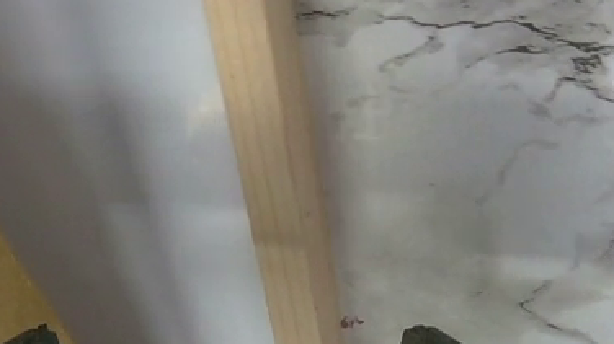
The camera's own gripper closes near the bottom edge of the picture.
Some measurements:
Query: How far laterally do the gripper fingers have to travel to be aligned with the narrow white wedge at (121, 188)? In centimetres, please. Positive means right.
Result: -3.6
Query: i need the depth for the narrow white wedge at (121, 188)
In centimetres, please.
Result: 20.3
